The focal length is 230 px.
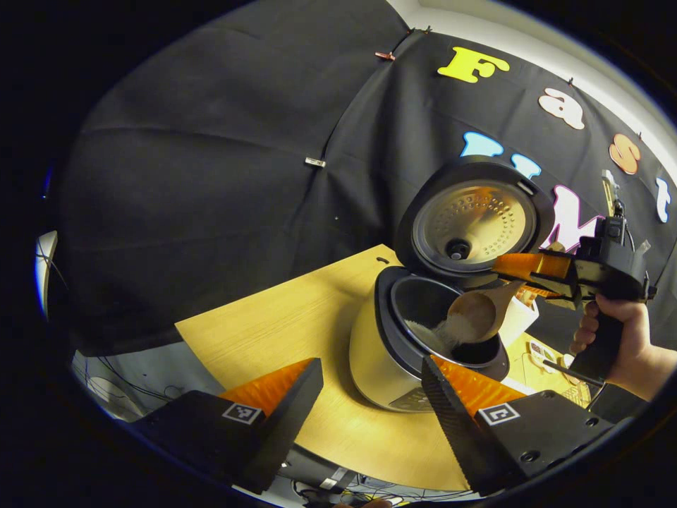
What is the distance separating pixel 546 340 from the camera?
1.934 ft

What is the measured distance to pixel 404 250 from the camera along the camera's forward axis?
14.03 inches

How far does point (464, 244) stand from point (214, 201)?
713mm

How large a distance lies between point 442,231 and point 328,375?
0.32 m

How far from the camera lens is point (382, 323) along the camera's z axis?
0.810ft

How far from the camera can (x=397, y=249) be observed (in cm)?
35.9

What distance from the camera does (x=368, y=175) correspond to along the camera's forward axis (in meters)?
0.88

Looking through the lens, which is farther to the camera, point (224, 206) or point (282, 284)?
point (224, 206)

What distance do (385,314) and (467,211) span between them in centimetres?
20.9

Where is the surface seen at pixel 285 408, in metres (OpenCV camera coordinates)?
(-0.028, 0.079, 0.078)

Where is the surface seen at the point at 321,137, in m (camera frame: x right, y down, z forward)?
(-0.092, -0.553, 0.837)

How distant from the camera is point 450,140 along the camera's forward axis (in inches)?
27.77

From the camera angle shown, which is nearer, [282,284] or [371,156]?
[282,284]

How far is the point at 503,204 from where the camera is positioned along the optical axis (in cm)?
25.3

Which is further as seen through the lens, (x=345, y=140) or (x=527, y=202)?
(x=345, y=140)

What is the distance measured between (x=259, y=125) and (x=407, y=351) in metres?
0.78

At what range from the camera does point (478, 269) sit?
1.140 ft
